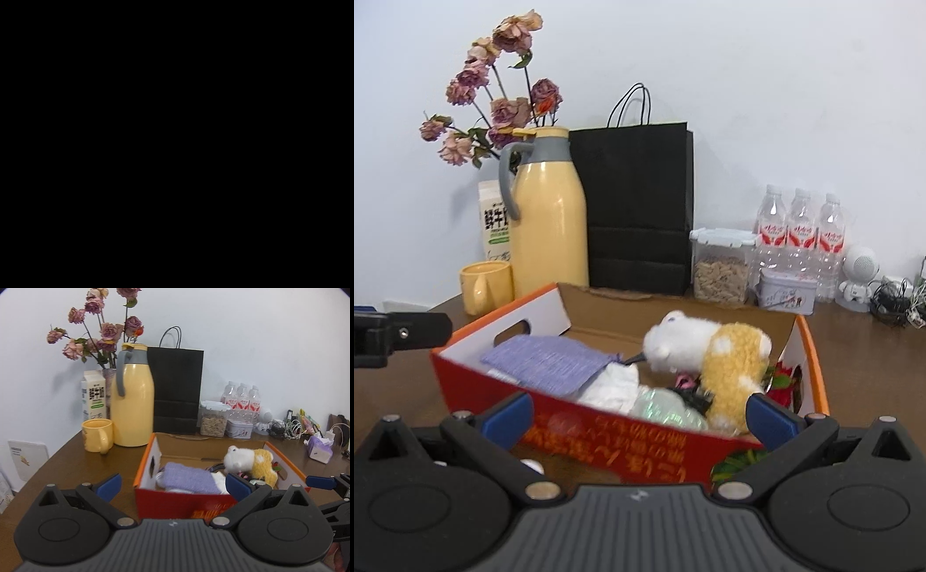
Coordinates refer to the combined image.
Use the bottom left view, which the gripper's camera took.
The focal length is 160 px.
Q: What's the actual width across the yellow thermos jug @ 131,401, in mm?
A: ~136mm
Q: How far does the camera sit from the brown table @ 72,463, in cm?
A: ~37.4cm
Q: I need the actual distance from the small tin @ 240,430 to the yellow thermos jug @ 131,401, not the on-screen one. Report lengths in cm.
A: ~44.3cm
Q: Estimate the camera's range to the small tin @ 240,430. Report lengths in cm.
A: ~63.9cm
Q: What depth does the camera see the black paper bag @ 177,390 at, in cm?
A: ~59.7cm
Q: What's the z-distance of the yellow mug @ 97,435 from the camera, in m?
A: ~0.420m
